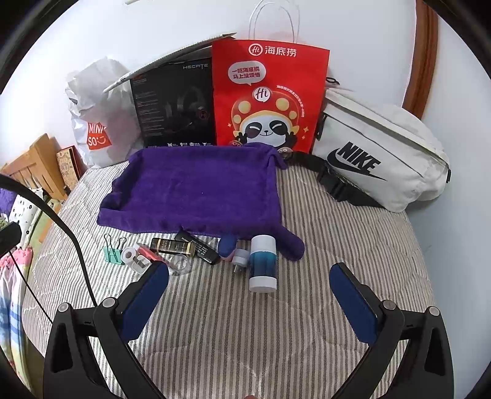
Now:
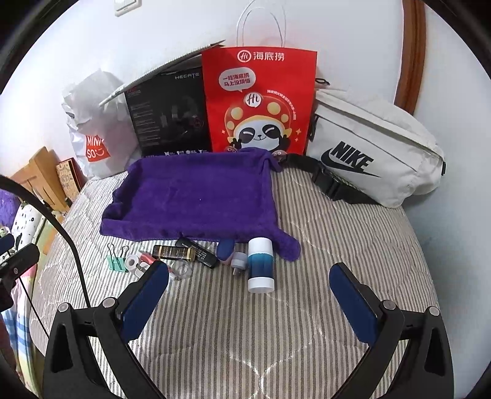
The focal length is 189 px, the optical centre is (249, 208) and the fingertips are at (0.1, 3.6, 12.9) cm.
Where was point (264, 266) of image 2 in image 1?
[267, 264]
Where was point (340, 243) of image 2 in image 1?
[344, 244]
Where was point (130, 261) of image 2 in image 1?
[127, 254]
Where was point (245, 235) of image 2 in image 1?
[248, 231]
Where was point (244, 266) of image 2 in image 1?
[246, 264]
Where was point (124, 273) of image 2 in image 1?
[120, 266]
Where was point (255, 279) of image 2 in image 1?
[257, 278]
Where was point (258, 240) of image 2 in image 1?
[262, 238]
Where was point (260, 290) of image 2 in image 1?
[262, 289]
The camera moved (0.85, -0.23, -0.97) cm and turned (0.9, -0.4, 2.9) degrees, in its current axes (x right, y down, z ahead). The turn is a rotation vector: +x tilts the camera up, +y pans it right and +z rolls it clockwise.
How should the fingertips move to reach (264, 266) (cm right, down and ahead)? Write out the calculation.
Same point in image 1: (267, 264)
Lens distortion: small
With the camera's turn undone = (267, 264) rotated by (-0.9, 0.4, -2.9) degrees = (271, 266)
Shift in x = 271 - 264 = 7 px, too small to triangulate
Depth by eye ~ 24.5 cm
Right of the camera ~ 2.0 cm
Down from the camera ~ 7.7 cm
From the fingertips = (right, down, depth) - fingertips = (2.0, 7.7, 24.5) - (0.1, 3.6, 12.9) = (1.9, 4.1, 11.6) cm
If I closed now, would that point be between the fingertips? no
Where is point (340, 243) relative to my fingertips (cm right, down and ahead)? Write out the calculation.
Same point in image 1: (344, 244)
Lens distortion: too large to triangulate
Depth by eye ~ 29.7 cm
Right of the camera ~ 15.8 cm
Down from the camera ~ 6.0 cm
From the fingertips = (right, down, depth) - fingertips = (15.8, 6.0, 29.7) - (0.1, 3.6, 12.9) = (15.7, 2.4, 16.8) cm
If I closed now, would that point be between the fingertips? no
